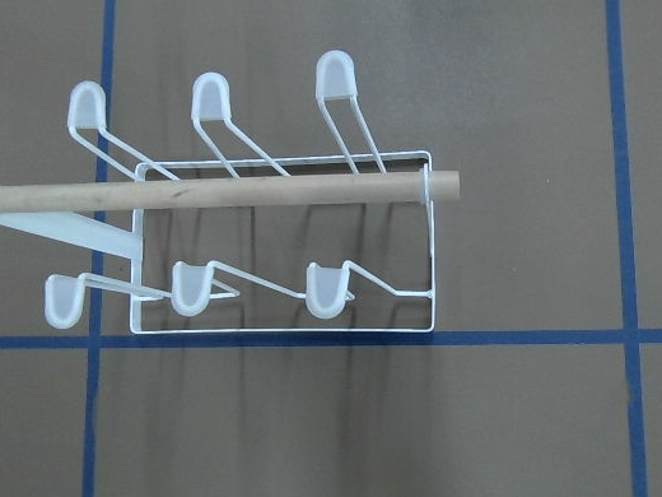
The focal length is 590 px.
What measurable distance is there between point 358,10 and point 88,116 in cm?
24.0

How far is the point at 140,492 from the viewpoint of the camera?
443mm

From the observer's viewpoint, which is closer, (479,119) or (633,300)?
(633,300)

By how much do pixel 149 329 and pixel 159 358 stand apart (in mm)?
24

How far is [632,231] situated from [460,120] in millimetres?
147

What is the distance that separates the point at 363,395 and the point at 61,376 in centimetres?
23.8

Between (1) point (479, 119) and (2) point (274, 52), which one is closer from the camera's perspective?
(1) point (479, 119)

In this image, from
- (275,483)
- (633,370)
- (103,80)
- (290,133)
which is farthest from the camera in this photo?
(103,80)

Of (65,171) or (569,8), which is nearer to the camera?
(569,8)

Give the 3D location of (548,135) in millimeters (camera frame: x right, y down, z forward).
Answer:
(159, -83, 428)

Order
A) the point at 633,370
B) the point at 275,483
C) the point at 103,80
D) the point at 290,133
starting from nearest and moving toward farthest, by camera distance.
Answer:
the point at 633,370 → the point at 275,483 → the point at 290,133 → the point at 103,80

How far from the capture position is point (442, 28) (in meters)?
0.452

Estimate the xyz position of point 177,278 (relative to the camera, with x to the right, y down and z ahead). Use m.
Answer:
(-0.076, 0.015, 0.293)

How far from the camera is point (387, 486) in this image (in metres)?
0.414

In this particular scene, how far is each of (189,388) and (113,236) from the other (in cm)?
12.6

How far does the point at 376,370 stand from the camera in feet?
1.397

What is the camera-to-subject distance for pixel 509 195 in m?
0.427

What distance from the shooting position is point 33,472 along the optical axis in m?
0.460

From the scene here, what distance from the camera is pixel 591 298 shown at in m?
0.408

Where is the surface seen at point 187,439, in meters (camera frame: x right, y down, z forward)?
(-0.107, 0.143, 0.443)

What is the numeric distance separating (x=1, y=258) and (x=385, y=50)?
35.0 centimetres

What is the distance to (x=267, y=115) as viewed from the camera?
1.532 feet

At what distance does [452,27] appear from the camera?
17.74 inches
